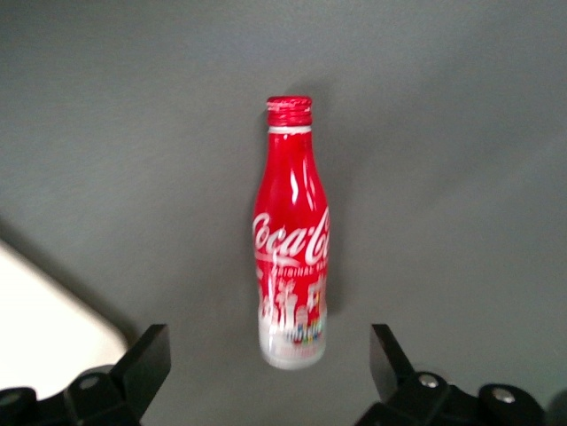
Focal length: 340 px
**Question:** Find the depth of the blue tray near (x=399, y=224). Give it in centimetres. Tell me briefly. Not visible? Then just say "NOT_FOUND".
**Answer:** NOT_FOUND

